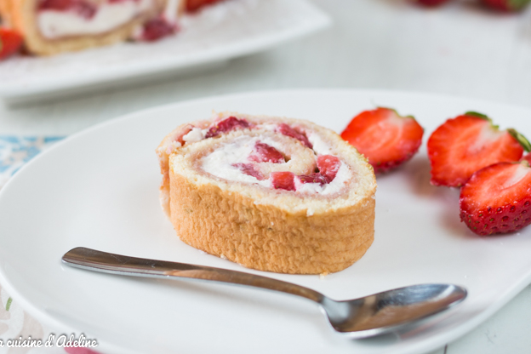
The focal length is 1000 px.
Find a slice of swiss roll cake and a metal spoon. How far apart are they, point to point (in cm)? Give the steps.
Slice of swiss roll cake: pixel (269, 193), depth ~ 33.8 cm
Metal spoon: pixel (334, 311), depth ~ 31.4 cm
Difference across the image ~ 4.1 cm
Depth difference = 33.8 - 31.4 = 2.4 cm
Distance = sqrt(difference across the image**2 + depth difference**2) = sqrt(4.1**2 + 2.4**2) = 4.8 cm
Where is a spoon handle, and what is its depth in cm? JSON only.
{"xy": [176, 272], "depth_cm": 32.8}
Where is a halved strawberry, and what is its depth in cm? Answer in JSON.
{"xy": [471, 148], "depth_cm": 38.6}
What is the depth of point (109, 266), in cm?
33.3
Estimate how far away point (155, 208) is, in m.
0.373
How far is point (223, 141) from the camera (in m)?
0.371
